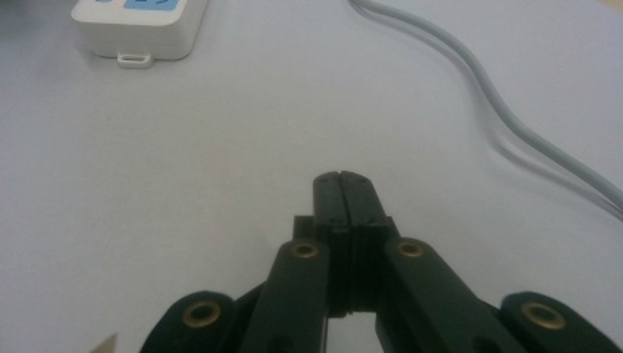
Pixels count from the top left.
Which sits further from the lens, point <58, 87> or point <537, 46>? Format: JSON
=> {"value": "point <537, 46>"}
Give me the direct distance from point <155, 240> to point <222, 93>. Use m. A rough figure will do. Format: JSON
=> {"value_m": 0.10}
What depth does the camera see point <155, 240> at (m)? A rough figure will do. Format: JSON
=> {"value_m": 0.16}
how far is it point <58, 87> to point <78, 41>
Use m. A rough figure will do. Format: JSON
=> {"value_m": 0.05}
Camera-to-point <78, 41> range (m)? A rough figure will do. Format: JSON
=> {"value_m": 0.23}
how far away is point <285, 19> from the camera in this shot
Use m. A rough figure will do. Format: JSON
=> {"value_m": 0.26}
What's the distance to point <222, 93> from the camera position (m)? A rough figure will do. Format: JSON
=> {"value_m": 0.21}
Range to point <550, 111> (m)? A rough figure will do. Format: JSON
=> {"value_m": 0.22}
